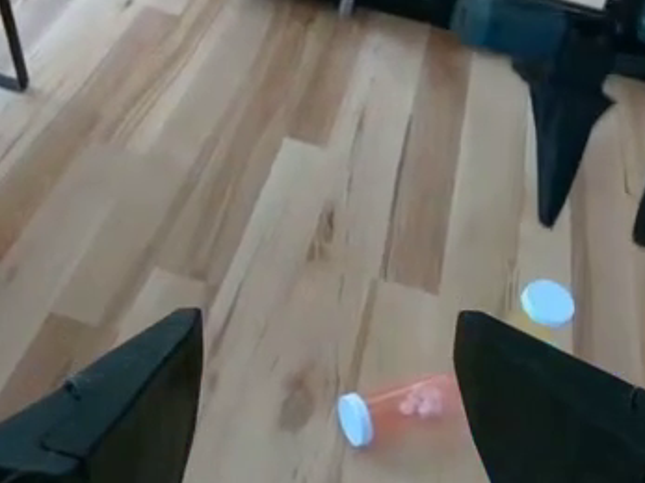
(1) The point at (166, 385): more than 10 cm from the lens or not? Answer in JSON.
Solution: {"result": false}
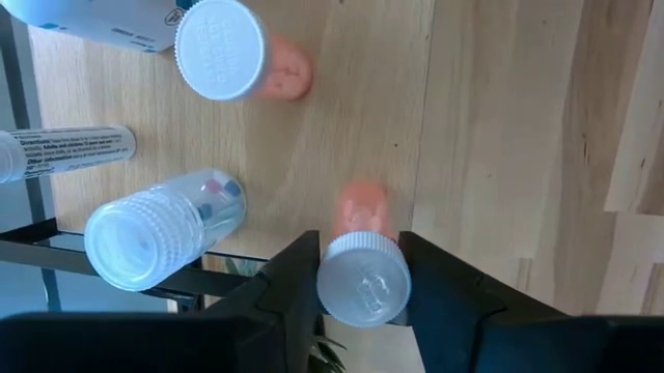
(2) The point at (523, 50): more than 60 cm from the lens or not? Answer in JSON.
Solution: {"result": false}
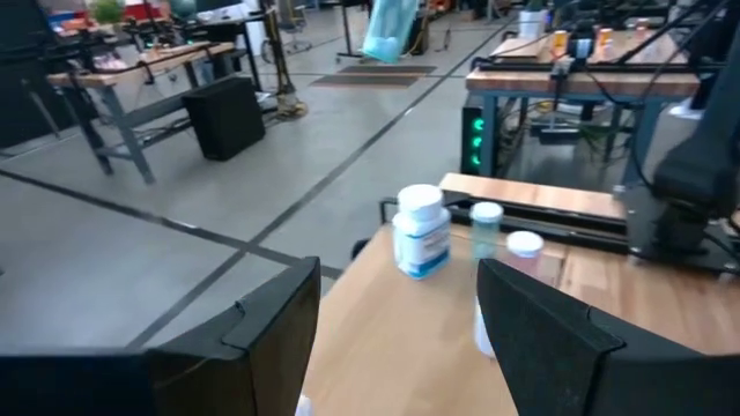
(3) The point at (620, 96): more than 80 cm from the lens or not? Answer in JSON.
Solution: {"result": true}
